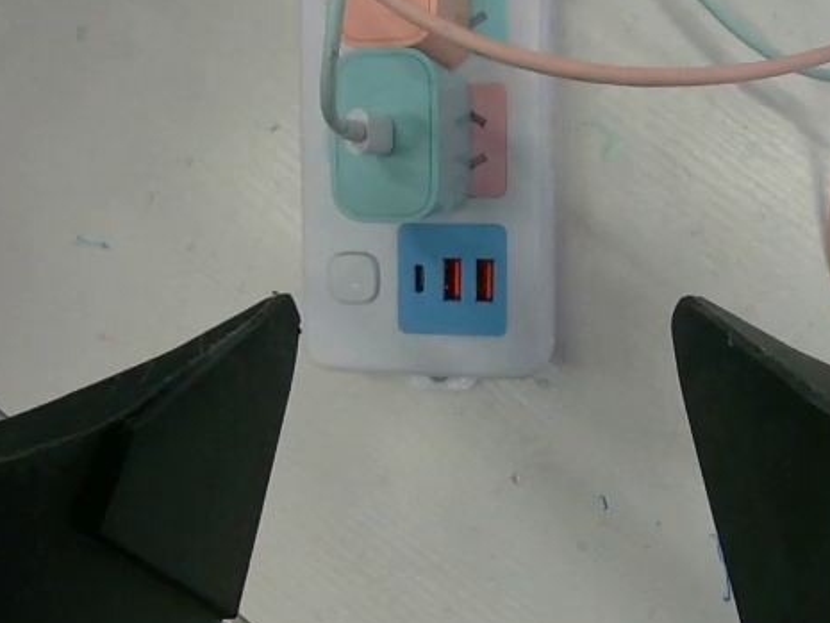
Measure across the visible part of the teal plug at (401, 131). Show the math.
Real size ≈ 4.2 cm
Endpoints: (401, 49), (401, 222)
Apparent size = 222 − 49 = 173 px
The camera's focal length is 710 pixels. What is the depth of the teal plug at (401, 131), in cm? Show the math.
Depth = focal length × real size ÷ apparent size = 710 × 4.2 ÷ 173 = 17.2 cm
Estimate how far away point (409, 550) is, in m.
0.256
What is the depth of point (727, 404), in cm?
11.6
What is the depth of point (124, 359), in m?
0.271
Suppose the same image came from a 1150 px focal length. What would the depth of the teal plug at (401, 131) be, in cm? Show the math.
Depth = focal length × real size ÷ apparent size = 1150 × 4.2 ÷ 173 = 27.9 cm
